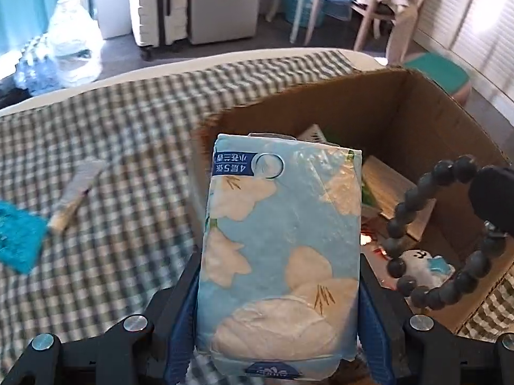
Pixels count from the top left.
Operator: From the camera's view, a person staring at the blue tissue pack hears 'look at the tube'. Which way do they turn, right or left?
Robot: left
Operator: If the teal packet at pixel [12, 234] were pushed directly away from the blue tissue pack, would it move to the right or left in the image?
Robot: left
